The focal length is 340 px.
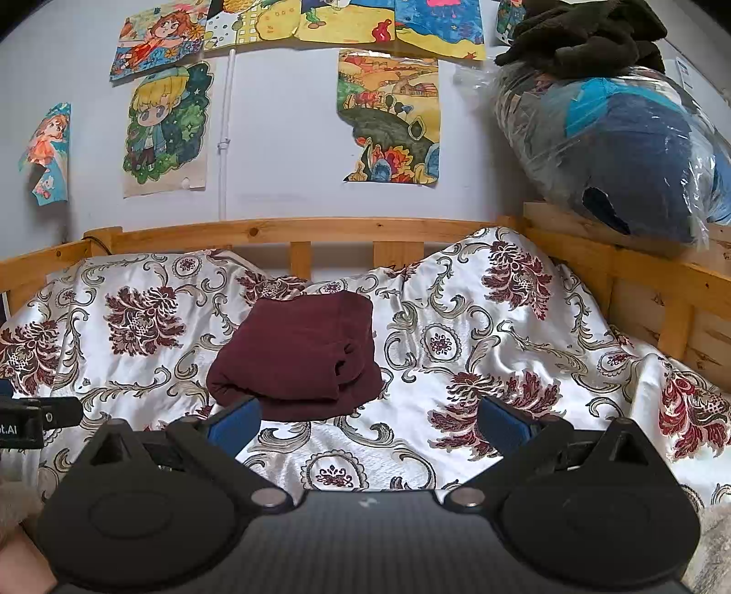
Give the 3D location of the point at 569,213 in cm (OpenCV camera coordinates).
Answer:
(41.3, -21.6, 59.2)

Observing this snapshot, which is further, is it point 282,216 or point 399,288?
point 282,216

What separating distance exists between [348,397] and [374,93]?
722mm

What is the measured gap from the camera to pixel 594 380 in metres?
0.334

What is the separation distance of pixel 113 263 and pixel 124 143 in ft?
1.324

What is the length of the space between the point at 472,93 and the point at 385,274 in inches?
21.77

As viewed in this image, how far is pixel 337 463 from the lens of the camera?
0.316 metres

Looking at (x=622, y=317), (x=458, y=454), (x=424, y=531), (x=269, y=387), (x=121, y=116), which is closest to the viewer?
(x=424, y=531)

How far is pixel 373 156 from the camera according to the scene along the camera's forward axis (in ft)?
2.506

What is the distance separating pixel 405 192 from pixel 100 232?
0.793 m

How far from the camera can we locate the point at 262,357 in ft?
1.281

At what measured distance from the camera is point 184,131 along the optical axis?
672 mm

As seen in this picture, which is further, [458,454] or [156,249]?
[156,249]

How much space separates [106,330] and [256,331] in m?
0.260

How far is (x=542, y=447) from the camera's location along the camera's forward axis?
0.073 metres

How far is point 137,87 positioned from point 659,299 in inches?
49.98

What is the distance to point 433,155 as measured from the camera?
776mm

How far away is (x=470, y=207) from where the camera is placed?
826 mm

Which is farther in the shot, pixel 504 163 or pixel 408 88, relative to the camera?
pixel 504 163

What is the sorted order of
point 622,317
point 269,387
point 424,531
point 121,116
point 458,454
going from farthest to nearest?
1. point 121,116
2. point 622,317
3. point 269,387
4. point 458,454
5. point 424,531

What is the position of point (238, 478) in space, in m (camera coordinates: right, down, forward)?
(-0.027, 0.033, 0.061)

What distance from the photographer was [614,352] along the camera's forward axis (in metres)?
0.375

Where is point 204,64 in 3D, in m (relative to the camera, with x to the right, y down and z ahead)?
(-0.427, -0.657, 0.619)
